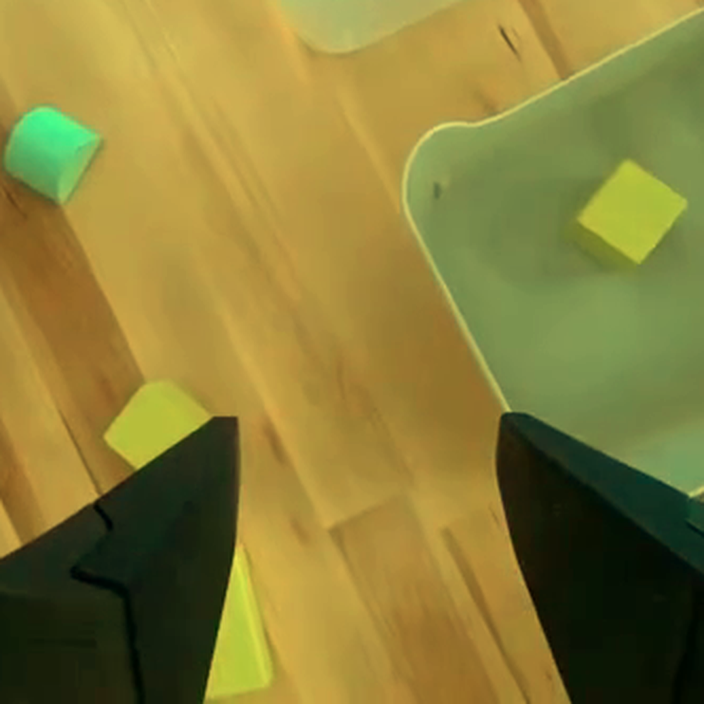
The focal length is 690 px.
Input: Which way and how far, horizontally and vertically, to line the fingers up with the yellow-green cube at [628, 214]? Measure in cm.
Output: Needs 11.1 centimetres right and 0.3 centimetres up to point at the yellow-green cube at [628, 214].
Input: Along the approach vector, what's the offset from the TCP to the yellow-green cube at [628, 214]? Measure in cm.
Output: 16.5 centimetres along the approach axis.
